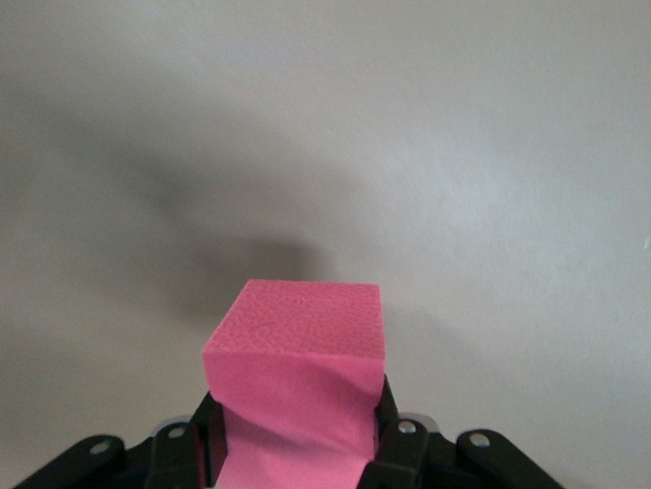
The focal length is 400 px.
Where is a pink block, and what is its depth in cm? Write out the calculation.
Pixel: (295, 354)
Edge pixels: (209, 384), (381, 384)
Size in pixels = 381 - 209 = 172 px
True size ~ 5.5 cm
Distance from the camera = focal length * true size / size in pixels = 400 * 5.5 / 172 = 12.8 cm
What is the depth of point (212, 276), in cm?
26.2
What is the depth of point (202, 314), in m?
0.267
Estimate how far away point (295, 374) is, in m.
0.121
